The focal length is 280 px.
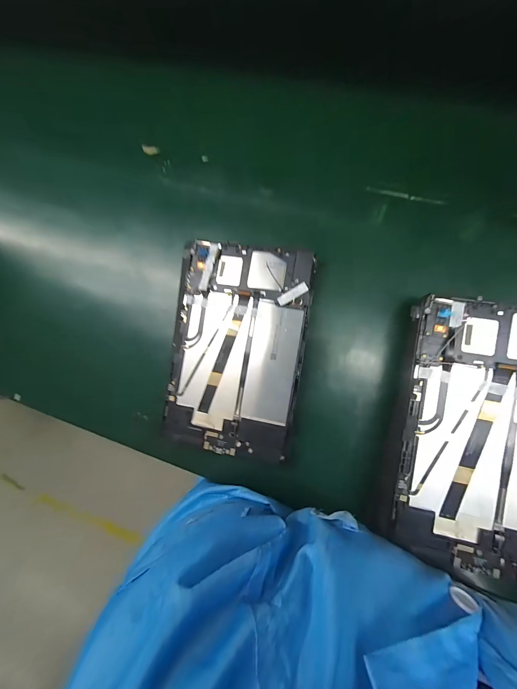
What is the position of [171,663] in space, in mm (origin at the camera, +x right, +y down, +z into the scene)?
(-40, 147, 131)

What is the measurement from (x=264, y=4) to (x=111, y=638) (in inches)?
28.84

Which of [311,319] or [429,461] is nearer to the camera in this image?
[429,461]

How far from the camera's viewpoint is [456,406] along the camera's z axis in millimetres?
258

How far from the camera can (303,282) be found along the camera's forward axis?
0.310 meters

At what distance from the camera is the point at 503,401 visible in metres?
0.253

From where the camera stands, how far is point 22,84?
2.085 feet

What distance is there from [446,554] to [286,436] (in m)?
0.171

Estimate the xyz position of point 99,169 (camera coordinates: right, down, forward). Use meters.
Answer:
(-0.428, -0.470, 0.765)

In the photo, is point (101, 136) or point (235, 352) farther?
point (101, 136)

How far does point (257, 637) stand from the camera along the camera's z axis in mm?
147

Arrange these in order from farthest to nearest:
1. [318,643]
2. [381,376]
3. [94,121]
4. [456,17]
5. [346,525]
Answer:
[94,121]
[456,17]
[381,376]
[346,525]
[318,643]

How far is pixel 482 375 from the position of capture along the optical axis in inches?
10.09

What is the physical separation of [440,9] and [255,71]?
0.279m

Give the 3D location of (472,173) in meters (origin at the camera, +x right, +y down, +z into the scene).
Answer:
(0.342, -0.272, 0.454)

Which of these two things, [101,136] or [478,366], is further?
[101,136]

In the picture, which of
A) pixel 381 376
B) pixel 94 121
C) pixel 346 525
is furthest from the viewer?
pixel 94 121

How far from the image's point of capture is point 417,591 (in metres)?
0.194

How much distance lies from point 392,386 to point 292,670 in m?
0.240

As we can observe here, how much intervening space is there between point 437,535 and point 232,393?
23.2 centimetres

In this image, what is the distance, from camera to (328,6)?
44.4 cm

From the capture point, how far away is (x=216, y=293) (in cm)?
32.9

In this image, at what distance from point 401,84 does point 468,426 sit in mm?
553
